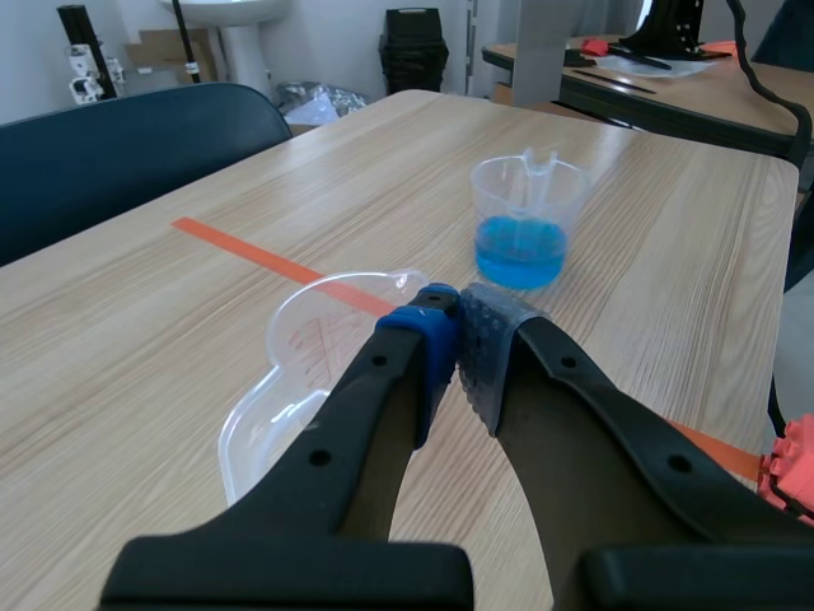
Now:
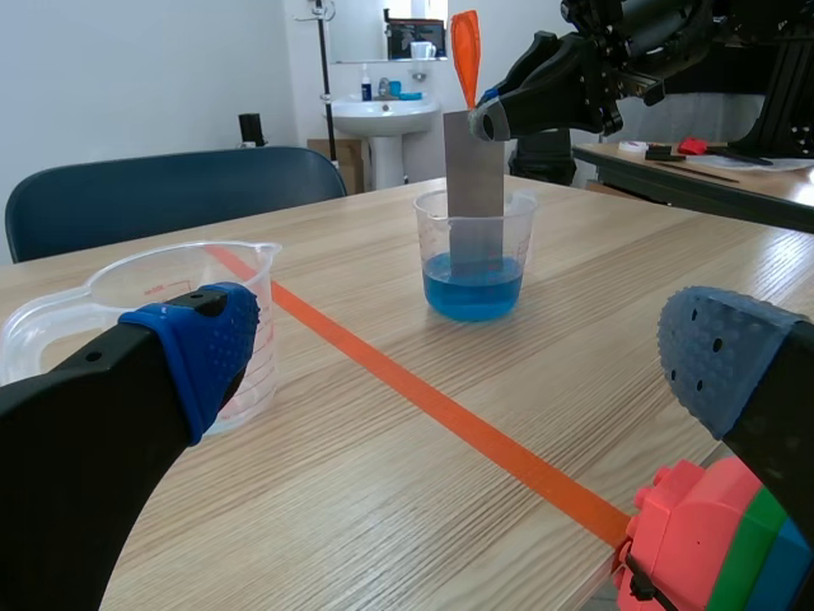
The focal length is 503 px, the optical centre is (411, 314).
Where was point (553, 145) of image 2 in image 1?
[424, 29]
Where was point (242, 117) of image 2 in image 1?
[63, 11]
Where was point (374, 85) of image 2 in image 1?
out of view
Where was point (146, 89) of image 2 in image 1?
out of view
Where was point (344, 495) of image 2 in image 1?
hidden
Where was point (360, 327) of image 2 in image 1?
hidden
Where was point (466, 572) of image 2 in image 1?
hidden
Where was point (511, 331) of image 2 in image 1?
[567, 293]
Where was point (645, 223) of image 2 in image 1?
[600, 148]
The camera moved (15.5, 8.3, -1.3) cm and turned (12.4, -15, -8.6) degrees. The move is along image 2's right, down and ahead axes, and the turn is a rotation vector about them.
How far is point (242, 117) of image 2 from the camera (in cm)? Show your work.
Same point in image 1: (63, 11)
Lens distortion: small
With the camera's turn undone = (63, 11) rotated by (-12.4, 15, 8.6) degrees = (284, 139)
Disparity in x = 284 - 242 = 42 px
Pixels from centre = 284 - 411 = -127 px
Depth = (focal length · move right - pixels from centre · move ahead) / disparity = (503 · 15.5 - (-127) · (-1.3)) / 42 = (7796.5 - 165.1) / 42 = 7631.4 / 42 = 181.7 cm
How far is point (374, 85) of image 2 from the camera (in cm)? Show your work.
Same point in image 1: out of view, so can't triangulate
Estimated depth ≈ 275.9 cm
